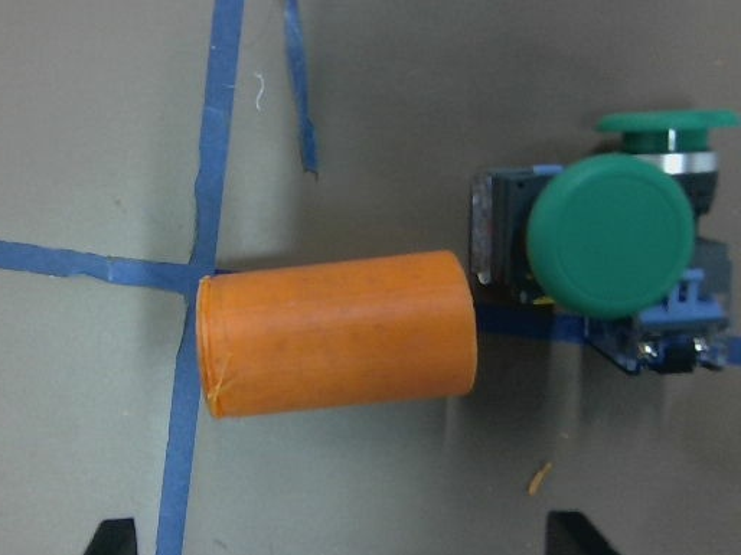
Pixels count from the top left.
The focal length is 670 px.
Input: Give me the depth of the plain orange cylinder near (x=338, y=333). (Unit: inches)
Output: 7.6in
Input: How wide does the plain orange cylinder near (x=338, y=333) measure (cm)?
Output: 4.4cm
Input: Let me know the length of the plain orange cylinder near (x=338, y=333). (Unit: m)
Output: 0.080m
